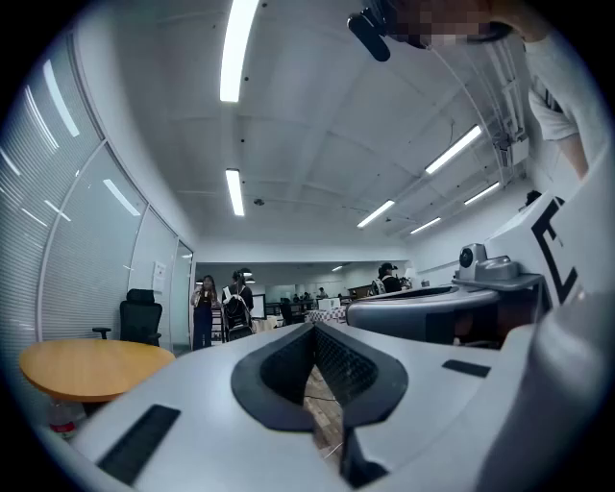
Question: Please report how much more distance separates the camera from the point at (x=279, y=182) than from the point at (x=331, y=145). Measure in metres.
Answer: 0.75m

Question: Does the point at (x=376, y=127) appear deeper in the image than the point at (x=364, y=233)?
Answer: No

Question: I want the one farther from the camera, the point at (x=435, y=209) or the point at (x=184, y=168).
Answer: The point at (x=435, y=209)

